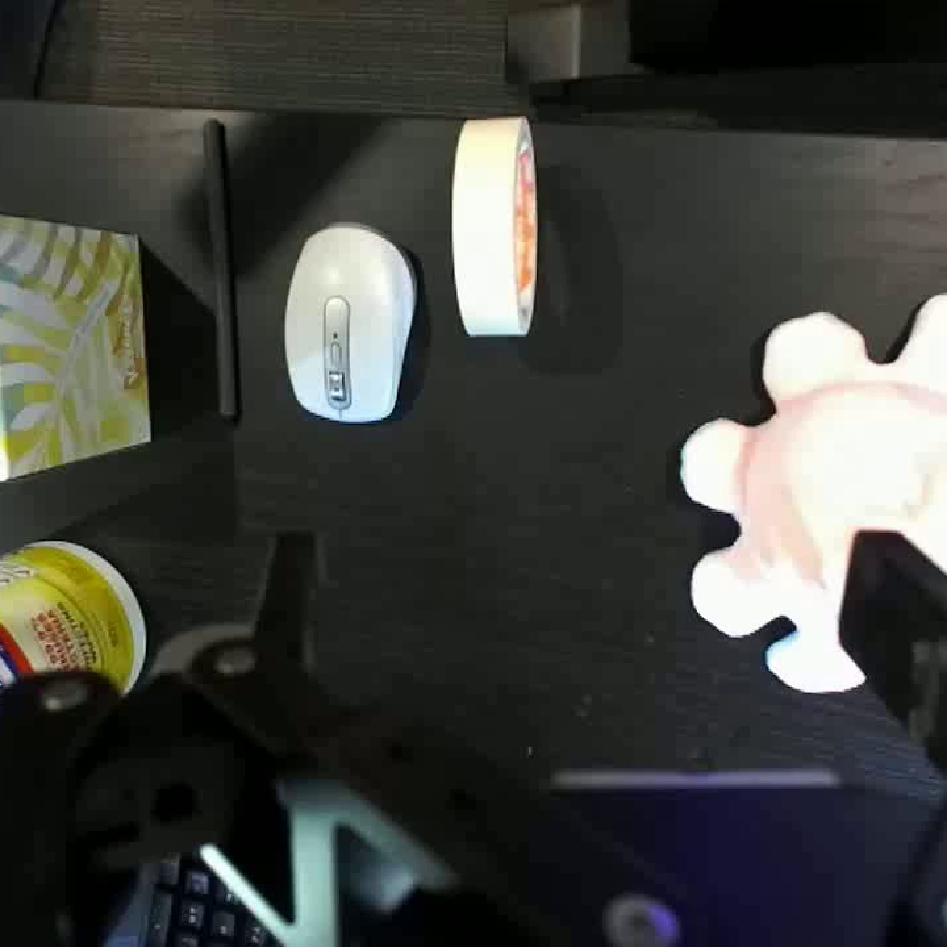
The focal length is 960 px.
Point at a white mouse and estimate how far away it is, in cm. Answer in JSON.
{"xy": [353, 278], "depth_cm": 46.0}
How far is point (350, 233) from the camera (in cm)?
46.1
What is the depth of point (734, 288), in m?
0.454
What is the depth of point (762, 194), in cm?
44.5
